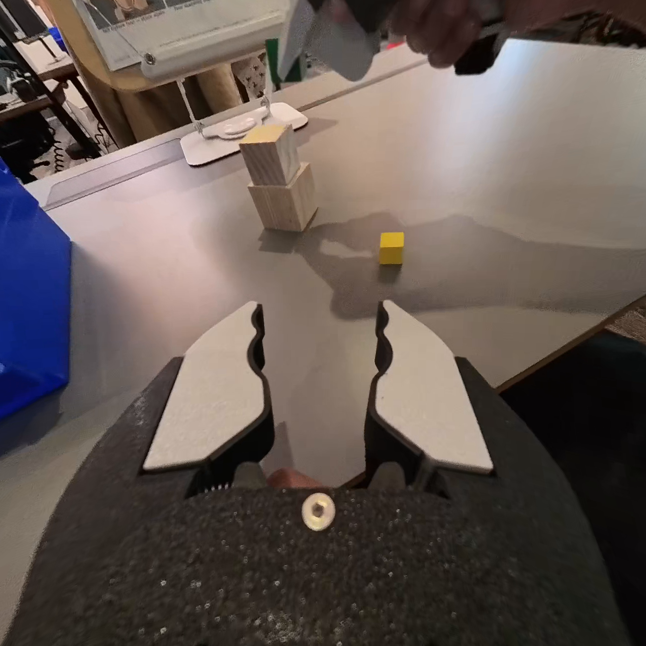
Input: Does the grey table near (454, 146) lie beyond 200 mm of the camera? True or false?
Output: true
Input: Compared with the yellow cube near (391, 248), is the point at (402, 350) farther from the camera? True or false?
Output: false
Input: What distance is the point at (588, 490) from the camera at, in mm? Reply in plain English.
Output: In camera coordinates, the point at (588, 490) has a depth of 226 mm.
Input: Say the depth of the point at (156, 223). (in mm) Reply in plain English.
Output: The z-distance from the camera to the point at (156, 223) is 369 mm.
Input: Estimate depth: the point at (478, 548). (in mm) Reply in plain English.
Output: In camera coordinates, the point at (478, 548) has a depth of 45 mm.
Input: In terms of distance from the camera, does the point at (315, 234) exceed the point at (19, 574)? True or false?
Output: true
